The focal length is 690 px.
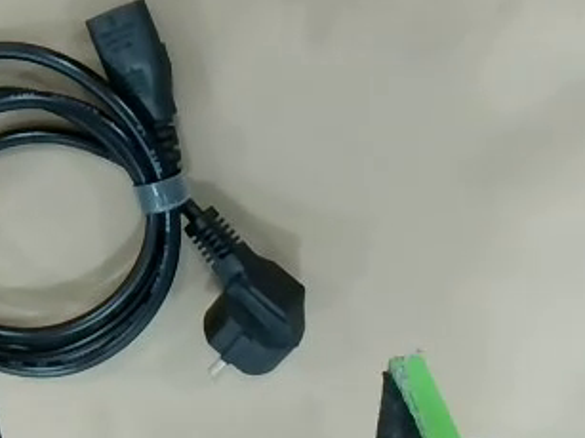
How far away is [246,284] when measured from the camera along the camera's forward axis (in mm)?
261

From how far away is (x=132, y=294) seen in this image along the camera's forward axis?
259 millimetres

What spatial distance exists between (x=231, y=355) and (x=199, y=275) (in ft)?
0.129

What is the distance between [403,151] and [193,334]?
119 millimetres

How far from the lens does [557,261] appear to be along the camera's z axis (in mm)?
329

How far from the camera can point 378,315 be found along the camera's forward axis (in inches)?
12.34

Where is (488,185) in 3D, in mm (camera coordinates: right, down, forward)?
(89, -15, 305)

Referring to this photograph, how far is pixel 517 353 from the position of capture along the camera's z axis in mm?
342

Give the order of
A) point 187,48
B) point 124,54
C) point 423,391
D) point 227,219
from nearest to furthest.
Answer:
1. point 423,391
2. point 124,54
3. point 187,48
4. point 227,219

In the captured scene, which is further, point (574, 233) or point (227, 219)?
point (574, 233)

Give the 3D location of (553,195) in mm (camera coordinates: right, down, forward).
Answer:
(125, -11, 315)

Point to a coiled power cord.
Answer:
(145, 159)

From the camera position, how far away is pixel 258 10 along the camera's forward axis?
0.257 meters

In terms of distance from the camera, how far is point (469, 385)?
34.1 centimetres

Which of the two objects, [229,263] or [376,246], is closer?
[229,263]

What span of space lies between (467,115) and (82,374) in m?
0.203

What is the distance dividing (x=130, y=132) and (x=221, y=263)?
0.061m

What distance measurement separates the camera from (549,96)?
0.977 ft
